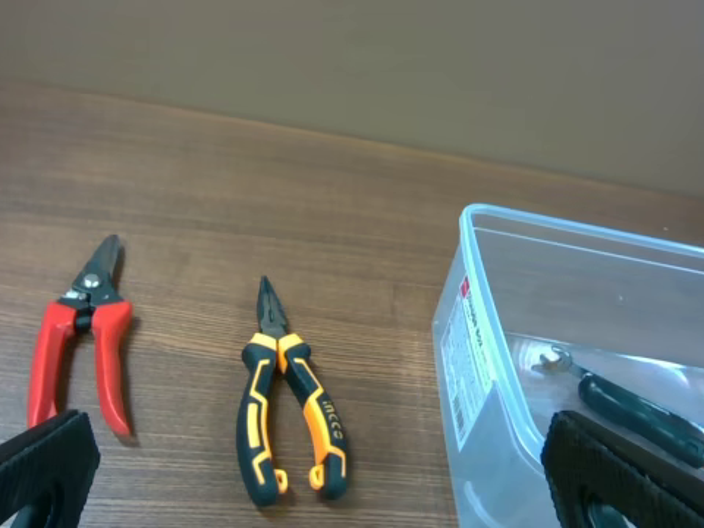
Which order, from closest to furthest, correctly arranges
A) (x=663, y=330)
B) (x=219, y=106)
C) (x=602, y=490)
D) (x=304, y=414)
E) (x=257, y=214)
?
(x=602, y=490)
(x=304, y=414)
(x=663, y=330)
(x=257, y=214)
(x=219, y=106)

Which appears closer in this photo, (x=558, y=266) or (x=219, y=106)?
(x=558, y=266)

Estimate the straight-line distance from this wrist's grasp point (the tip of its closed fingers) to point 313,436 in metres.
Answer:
0.173

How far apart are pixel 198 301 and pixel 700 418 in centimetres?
36.2

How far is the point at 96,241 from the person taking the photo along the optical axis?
35.4cm

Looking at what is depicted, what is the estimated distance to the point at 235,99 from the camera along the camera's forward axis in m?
0.573

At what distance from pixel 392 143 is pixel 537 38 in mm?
199

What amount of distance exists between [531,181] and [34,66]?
0.616 meters

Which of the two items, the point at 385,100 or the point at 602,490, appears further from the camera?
the point at 385,100

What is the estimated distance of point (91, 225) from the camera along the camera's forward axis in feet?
1.200

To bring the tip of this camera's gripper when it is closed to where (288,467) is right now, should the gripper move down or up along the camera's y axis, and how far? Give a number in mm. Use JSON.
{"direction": "down", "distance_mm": 74}

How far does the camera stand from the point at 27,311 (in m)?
0.288

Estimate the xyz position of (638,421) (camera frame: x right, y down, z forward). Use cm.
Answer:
(18.0, 9.9, 30.8)

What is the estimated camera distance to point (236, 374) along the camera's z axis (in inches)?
11.37

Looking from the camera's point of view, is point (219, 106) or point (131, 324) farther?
point (219, 106)

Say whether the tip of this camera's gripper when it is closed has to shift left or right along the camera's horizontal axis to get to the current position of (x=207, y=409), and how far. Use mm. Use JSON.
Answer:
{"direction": "left", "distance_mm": 76}

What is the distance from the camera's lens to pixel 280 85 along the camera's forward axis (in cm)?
56.8

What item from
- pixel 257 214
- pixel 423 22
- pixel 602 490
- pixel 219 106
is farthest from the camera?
pixel 219 106

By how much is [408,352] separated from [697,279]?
20.2cm

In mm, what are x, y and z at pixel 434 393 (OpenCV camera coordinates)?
(53, 85, 313)

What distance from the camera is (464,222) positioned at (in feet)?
0.966

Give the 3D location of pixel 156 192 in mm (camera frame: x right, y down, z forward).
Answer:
(-177, -64, 419)

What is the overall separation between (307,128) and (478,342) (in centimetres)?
42.9

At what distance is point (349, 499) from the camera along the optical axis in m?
0.246

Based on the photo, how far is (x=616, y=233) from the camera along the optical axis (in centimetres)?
32.0

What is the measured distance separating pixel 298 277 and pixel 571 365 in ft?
0.699

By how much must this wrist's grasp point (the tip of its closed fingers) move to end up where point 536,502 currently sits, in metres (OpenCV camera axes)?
(0.079, 0.059, 0.095)
